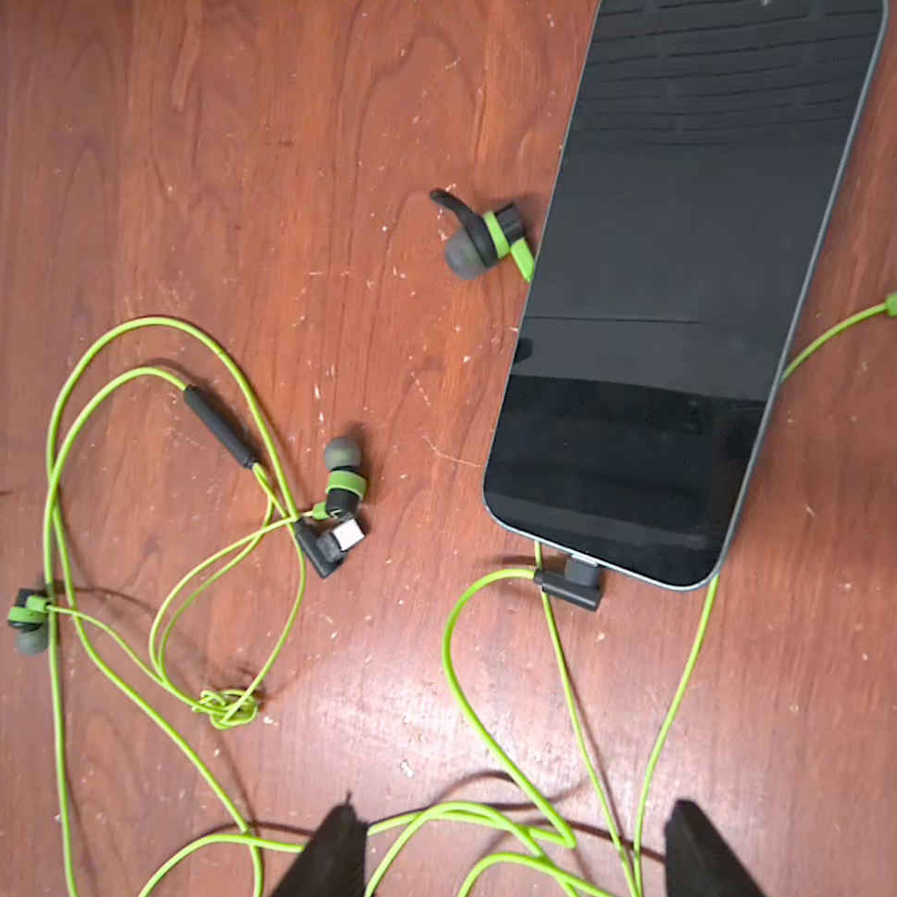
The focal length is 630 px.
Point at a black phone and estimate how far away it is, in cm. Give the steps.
Location: (731, 51)
Opposite edges: (548, 214), (806, 290)
Apparent size = sqrt((806 - 548)**2 + (290 - 214)**2) = 269 px
True size ~ 7.0 cm
Distance from the camera = focal length * true size / apparent size = 630 * 7.0 / 269 = 16.4 cm
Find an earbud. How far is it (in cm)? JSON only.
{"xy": [489, 237], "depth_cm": 17.6}
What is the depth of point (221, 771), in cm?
23.0
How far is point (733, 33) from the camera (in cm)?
15.7
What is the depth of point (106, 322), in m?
0.24
